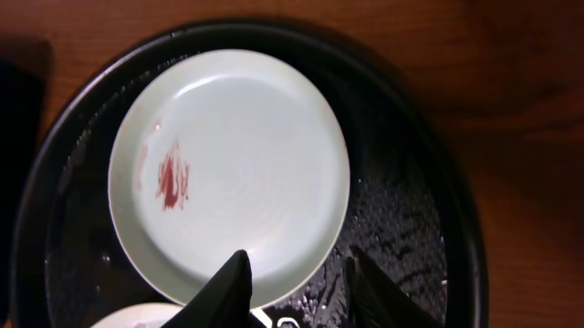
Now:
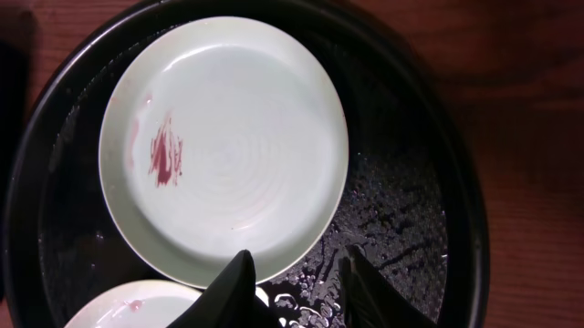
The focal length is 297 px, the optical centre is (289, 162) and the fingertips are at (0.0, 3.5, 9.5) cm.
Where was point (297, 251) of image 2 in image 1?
[300, 276]
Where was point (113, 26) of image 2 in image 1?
[126, 56]
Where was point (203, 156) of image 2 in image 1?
[208, 181]
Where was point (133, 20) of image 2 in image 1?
[146, 51]
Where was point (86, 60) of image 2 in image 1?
[99, 87]
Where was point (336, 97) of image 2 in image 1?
[337, 127]
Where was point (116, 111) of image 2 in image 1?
[126, 136]
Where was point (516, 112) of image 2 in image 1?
[510, 142]
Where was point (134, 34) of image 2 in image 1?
[146, 63]
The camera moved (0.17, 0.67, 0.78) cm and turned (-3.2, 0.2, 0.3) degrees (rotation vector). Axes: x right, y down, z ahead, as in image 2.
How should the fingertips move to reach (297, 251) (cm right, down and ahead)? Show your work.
In image 1: (300, 276)
Lens distortion: small
Corrected for the turn = (300, 276) rotated by (3.2, -0.2, -0.3) degrees = (299, 257)
Parallax in y = 257 - 251 = 6 px, too small to triangulate
Depth ~ 18.9 cm
Right of the camera = (x - centre x) * depth / focal length = (297 - 289) * 18.9 / 297 = 0.5 cm
Down from the camera = (y - centre y) * depth / focal length = (251 - 162) * 18.9 / 297 = 5.7 cm
Offset = (right, down, depth) - fingertips = (0.5, 5.7, 18.9) - (0.0, 3.5, 9.5) = (0.5, 2.2, 9.4) cm
Is that point where the fingertips would close? no
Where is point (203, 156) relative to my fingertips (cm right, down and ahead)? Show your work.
In image 1: (208, 181)
Lens distortion: small
Corrected for the turn = (208, 181) rotated by (3.2, -0.2, -0.3) degrees = (207, 165)
Parallax in y = 165 - 156 = 9 px, too small to triangulate
Depth ~ 22.0 cm
Right of the camera = (x - centre x) * depth / focal length = (203 - 289) * 22.0 / 297 = -6.4 cm
Down from the camera = (y - centre y) * depth / focal length = (156 - 162) * 22.0 / 297 = -0.4 cm
Offset = (right, down, depth) - fingertips = (-6.4, -0.4, 22.0) - (0.0, 3.5, 9.5) = (-6.4, -3.9, 12.5) cm
Is that point where the fingertips would close? no
